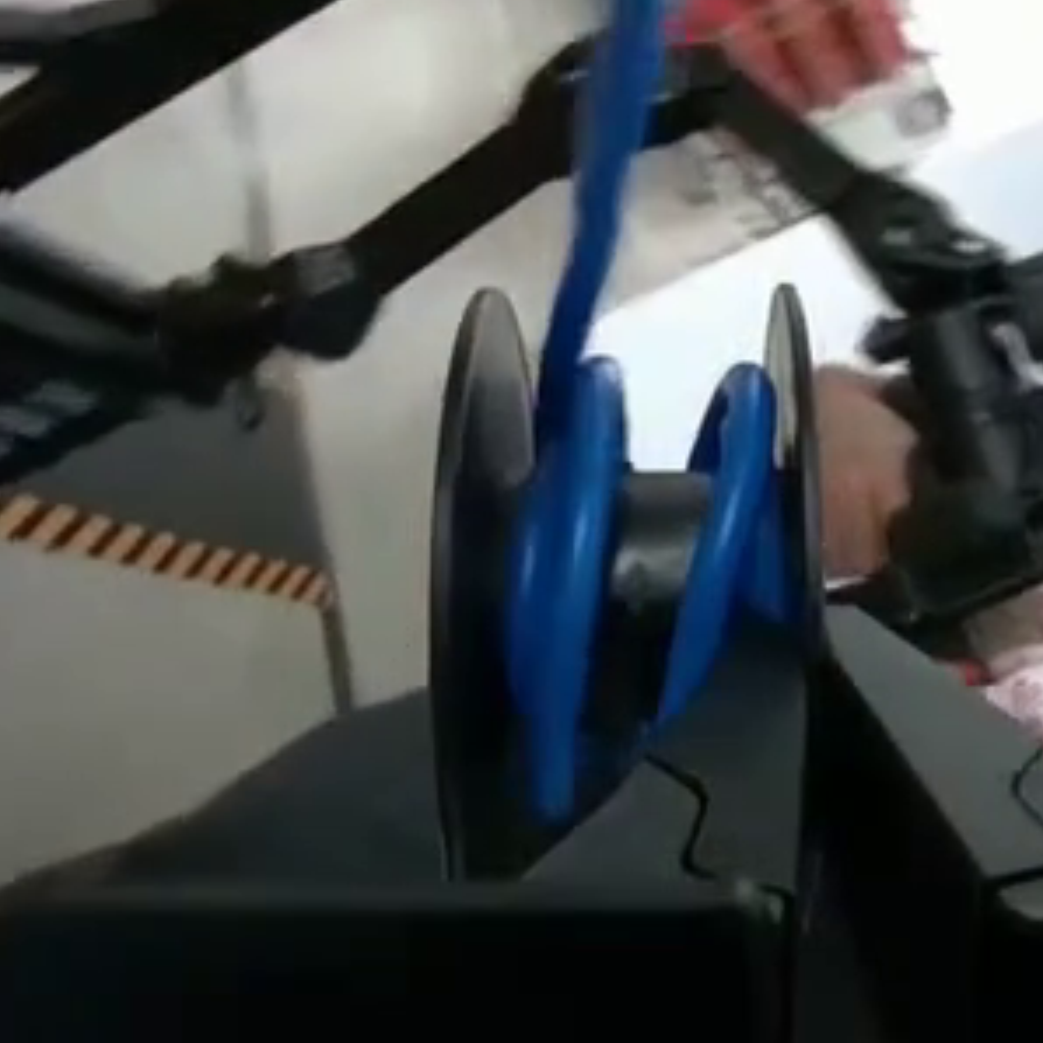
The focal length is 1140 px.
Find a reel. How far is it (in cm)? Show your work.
Location: (603, 565)
Edges: (430, 585), (819, 580)
Size in pixels = √((819 - 430)² + (585 - 580)²) = 389 px
Real size ≈ 3.5 cm
Depth = focal length × real size / size in pixels = 1140 × 3.5 / 389 = 10.3 cm
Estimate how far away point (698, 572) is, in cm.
10.2
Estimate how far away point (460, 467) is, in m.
0.108
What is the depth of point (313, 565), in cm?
230.9
